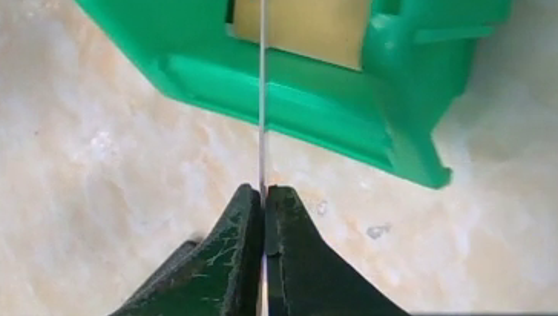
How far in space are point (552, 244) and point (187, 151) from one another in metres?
0.162

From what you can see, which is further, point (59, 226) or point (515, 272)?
point (59, 226)

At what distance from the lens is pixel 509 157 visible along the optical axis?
0.216 meters

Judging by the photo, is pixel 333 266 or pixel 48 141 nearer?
pixel 333 266

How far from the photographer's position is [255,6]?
0.246 m

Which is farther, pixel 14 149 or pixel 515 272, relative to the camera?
pixel 14 149

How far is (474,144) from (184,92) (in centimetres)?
10.6

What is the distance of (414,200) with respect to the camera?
0.787 feet

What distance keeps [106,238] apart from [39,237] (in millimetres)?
63

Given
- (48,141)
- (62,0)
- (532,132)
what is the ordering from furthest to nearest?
1. (48,141)
2. (62,0)
3. (532,132)

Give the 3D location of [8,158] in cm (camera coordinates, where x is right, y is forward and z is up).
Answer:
(-16.2, 39.9, 0.0)

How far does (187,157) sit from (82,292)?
12.1 cm

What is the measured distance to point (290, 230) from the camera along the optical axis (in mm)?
111

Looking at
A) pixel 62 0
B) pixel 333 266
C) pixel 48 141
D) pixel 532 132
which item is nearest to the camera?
pixel 333 266

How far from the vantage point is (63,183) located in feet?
1.207

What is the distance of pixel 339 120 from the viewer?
0.208 meters

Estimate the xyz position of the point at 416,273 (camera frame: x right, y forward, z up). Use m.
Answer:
(0.050, 0.245, -0.042)

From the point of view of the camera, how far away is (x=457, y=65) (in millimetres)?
201

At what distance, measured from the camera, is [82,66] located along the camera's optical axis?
34.2 centimetres

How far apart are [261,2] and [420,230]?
0.330 ft

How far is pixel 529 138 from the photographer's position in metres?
0.211

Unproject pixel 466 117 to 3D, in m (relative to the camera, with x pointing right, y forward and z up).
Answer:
(0.063, 0.222, 0.014)
